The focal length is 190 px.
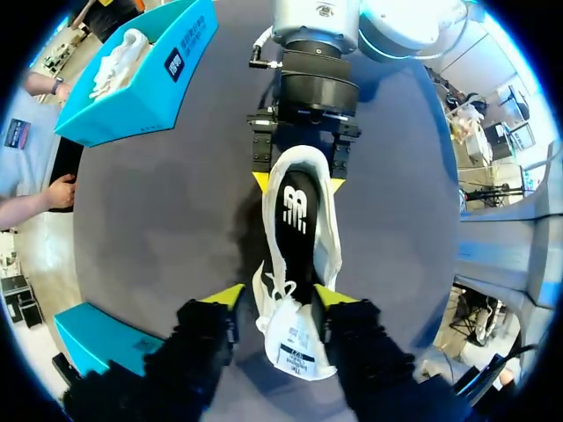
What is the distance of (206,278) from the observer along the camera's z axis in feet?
0.871

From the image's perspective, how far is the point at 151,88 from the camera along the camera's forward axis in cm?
17.4

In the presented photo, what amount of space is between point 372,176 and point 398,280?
0.644 ft

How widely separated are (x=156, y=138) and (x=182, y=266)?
0.780 ft

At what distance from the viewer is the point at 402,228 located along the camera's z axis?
0.283 m

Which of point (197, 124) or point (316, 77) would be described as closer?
point (316, 77)

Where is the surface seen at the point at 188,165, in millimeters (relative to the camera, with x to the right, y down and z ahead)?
(-149, -81, 270)

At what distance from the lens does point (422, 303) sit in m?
0.281

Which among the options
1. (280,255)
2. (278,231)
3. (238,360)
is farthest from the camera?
(238,360)

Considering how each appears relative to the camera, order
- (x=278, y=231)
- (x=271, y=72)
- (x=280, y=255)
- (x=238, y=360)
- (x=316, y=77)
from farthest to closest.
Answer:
(x=271, y=72), (x=238, y=360), (x=278, y=231), (x=280, y=255), (x=316, y=77)

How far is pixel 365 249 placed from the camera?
27.9cm

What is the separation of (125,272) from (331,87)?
422 mm

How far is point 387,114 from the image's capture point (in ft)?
0.955

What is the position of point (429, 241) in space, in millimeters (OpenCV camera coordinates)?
(305, 53, 286)

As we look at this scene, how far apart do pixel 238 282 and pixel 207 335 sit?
21.5 centimetres

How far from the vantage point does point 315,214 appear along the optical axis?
0.236 meters

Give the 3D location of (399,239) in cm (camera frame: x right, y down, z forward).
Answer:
(21.5, 4.3, 28.2)

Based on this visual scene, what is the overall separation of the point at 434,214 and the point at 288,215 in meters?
0.314

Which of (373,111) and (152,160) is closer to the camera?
(152,160)

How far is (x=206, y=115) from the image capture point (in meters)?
0.275

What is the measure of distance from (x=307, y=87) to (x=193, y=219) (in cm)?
24.2

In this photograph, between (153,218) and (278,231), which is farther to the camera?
(153,218)

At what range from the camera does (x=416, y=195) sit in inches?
11.31
